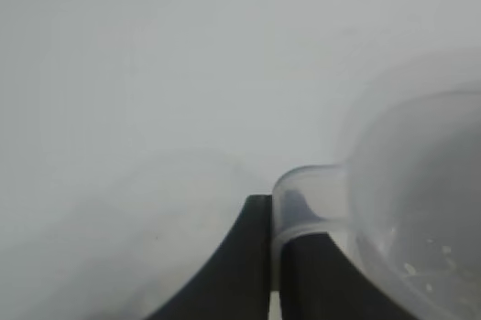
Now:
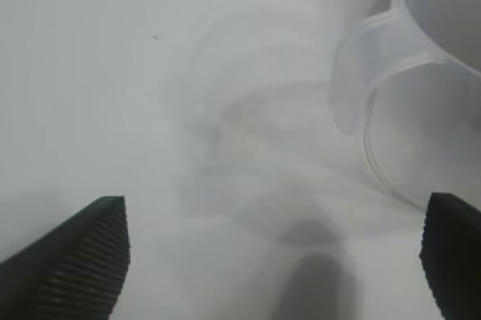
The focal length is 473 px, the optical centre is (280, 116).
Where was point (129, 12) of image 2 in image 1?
[138, 195]
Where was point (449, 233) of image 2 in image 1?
on the gripper
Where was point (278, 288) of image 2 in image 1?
out of view
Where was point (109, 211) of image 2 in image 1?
on the gripper
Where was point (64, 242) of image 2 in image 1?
on the gripper
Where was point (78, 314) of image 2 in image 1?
on the gripper
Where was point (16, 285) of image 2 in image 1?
on the gripper
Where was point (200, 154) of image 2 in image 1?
out of view
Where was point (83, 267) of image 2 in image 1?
on the gripper
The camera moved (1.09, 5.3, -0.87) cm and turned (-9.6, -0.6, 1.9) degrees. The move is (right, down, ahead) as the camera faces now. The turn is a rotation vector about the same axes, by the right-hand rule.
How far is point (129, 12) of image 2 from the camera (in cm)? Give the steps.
Same point in image 1: (138, 195)
Lens distortion: small
Without the rotation = (138, 195) rotated by (9.6, 0.6, -1.9) degrees = (147, 119)
Shift in y = 119 − 12 = 107 px
Pixels from centre = 119 − 116 = 3 px
Depth = (focal length × move down − pixels from centre × move ahead) ÷ shift = (473 × 5.3 − 3 × (-0.87)) ÷ 107 = (2506.9 − (-2.61)) ÷ 107 = 2509.51 ÷ 107 = 23.5 cm
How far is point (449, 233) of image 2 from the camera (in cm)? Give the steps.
Same point in image 1: it moves with the camera, so can't triangulate
Depth by eye ≈ 10.8 cm
